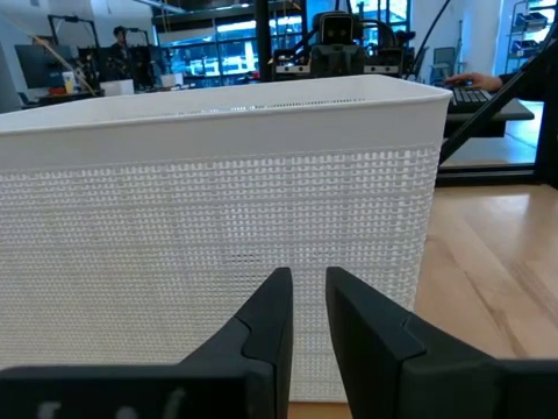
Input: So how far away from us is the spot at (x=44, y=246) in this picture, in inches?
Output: Around 9.0 inches.
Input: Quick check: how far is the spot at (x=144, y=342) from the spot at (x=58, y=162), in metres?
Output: About 0.132 metres apart.
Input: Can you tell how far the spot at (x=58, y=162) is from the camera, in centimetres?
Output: About 20.0 centimetres.
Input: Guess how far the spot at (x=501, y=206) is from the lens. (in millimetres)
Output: Roughly 601 millimetres from the viewpoint.
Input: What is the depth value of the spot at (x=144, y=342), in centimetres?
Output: It's about 25.5 centimetres away.
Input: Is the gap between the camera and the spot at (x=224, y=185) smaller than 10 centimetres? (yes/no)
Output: No
